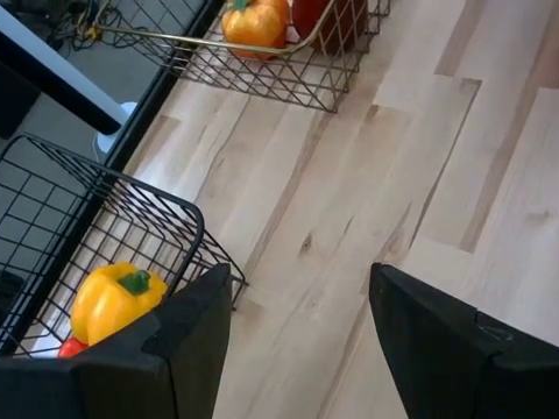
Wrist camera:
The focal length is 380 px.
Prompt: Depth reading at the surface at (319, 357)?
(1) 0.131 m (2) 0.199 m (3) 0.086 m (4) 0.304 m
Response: (4)

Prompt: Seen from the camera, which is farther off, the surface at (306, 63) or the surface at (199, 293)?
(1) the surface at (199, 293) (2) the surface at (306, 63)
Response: (2)

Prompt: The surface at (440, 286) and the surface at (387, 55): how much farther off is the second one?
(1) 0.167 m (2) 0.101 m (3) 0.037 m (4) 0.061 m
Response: (2)

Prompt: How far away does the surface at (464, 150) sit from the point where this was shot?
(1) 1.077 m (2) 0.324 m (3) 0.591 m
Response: (2)

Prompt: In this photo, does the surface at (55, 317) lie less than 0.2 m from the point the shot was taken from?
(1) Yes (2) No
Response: (2)

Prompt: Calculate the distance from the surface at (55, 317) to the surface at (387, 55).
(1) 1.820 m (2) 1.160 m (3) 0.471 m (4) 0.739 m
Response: (3)

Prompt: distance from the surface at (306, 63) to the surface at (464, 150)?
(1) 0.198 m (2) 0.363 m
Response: (1)

